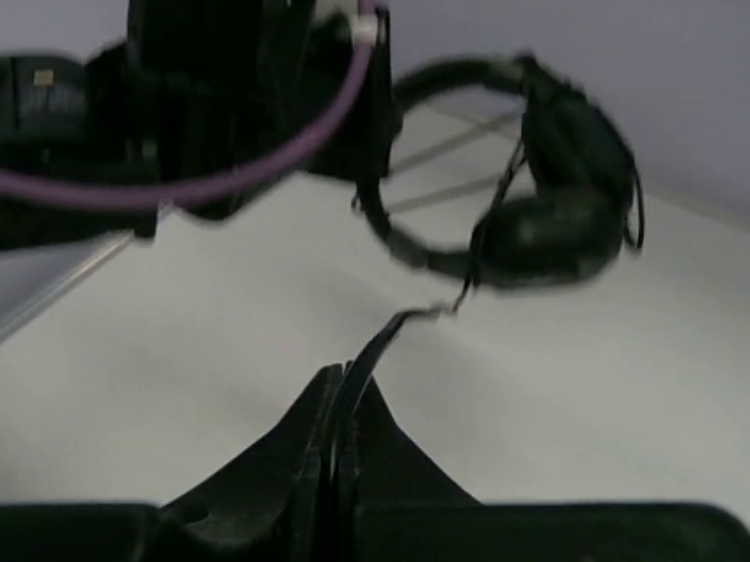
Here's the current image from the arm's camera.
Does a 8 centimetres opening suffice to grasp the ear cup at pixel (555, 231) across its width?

Yes

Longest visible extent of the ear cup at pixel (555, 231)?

Somewhere around 8.8 centimetres.

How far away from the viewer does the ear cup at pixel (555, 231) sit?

Somewhere near 40.1 centimetres.

